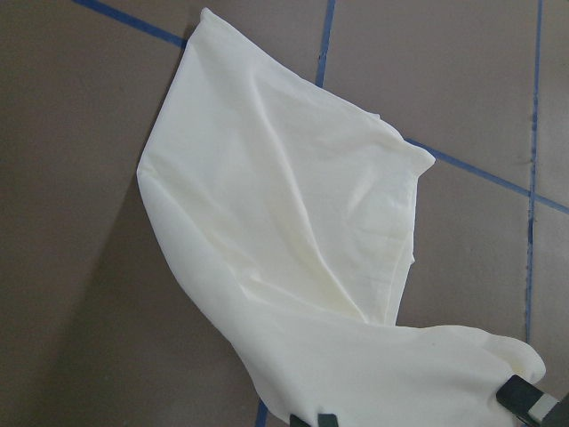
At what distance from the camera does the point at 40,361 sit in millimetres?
326

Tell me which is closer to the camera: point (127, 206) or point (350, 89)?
point (127, 206)

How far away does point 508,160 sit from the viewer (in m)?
0.623

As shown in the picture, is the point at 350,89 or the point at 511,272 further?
the point at 511,272

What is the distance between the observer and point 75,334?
13.35 inches

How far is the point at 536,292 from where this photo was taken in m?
0.614

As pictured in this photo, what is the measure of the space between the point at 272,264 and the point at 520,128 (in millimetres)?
481

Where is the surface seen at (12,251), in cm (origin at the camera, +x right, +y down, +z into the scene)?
(-21.5, 2.8, 32.6)

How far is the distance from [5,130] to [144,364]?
226mm

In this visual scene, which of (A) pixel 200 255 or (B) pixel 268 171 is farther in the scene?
(B) pixel 268 171

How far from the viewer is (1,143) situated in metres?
0.330

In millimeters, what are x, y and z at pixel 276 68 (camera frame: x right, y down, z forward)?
(-9, -159, 445)

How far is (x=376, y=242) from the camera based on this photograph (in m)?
0.480

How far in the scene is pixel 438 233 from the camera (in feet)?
1.765

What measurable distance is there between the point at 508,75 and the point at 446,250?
1.052 ft

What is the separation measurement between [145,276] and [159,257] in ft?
0.067

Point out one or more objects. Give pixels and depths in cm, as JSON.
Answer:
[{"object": "shirt", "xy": [293, 241], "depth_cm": 43.4}]

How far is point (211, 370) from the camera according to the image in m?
0.385
